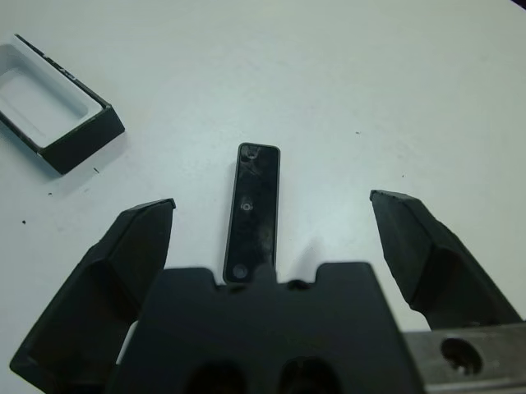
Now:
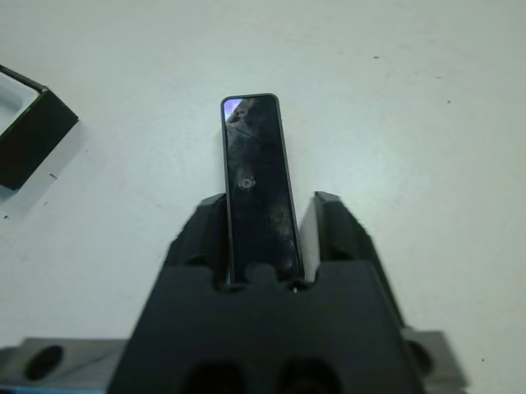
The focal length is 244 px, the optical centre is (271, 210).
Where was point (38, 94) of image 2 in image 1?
[102, 108]
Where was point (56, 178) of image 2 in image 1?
[98, 172]
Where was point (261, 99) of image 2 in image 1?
[268, 149]
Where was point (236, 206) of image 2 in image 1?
[235, 222]
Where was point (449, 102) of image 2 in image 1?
[403, 175]
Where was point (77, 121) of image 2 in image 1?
[124, 131]
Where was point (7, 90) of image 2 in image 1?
[76, 98]
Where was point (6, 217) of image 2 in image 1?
[49, 194]
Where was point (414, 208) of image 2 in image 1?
[363, 248]
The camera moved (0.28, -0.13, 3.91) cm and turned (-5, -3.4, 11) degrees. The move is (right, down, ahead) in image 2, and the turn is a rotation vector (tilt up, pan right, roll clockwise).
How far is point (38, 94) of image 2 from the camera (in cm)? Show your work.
Same point in image 1: (102, 108)
Lens distortion: too large to triangulate
Depth by eye ≈ 10.9 cm
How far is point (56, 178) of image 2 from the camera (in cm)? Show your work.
Same point in image 1: (98, 172)
Lens distortion: small
With the camera's turn undone = (98, 172) rotated by (5, 3.4, -11) degrees = (111, 184)
Shift in x = 111 - 56 = 55 px
Pixels from centre = 111 - 271 = -160 px
Depth = (focal length × move right - pixels from centre × move ahead) / shift = (244 × 0.28 - (-160) × 3.91) / 55 = (68.32 - (-625.6)) / 55 = 693.92 / 55 = 12.6 cm
